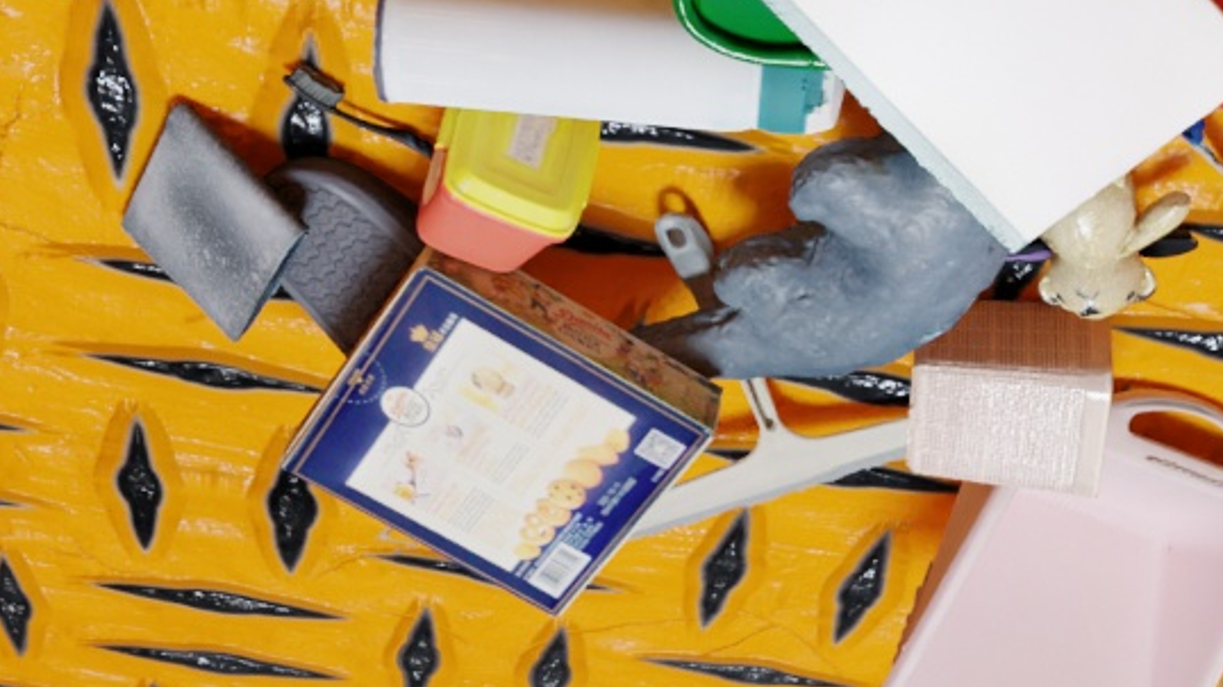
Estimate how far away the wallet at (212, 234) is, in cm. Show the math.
Edge pixels: (147, 160), (278, 290)
Real span parallel to the image plane ≈ 10.1 cm
Span in the image = √((278 - 147)² + (290 - 160)²) = 185 px
Focal length ≈ 2090 px
Depth = focal length · real span / span in the image = 2090 · 10.1 / 185 = 114.1 cm
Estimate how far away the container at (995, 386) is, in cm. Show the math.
Edge pixels: (909, 394), (1112, 394)
Real span parallel to the image plane ≈ 11.7 cm
Span in the image = 1112 - 909 = 203 px
Depth = focal length · real span / span in the image = 2090 · 11.7 / 203 = 120.5 cm
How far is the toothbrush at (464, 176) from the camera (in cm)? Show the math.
Edge pixels: (288, 80), (600, 141)
Real span parallel to the image plane ≈ 17.0 cm
Span in the image = √((600 - 288)² + (141 - 80)²) = 318 px
Depth = focal length · real span / span in the image = 2090 · 17.0 / 318 = 111.7 cm
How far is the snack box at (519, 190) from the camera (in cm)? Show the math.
Edge pixels: (422, 191), (590, 190)
Real span parallel to the image plane ≈ 8.6 cm
Span in the image = √((590 - 422)² + (191 - 190)²) = 168 px
Depth = focal length · real span / span in the image = 2090 · 8.6 / 168 = 107.0 cm
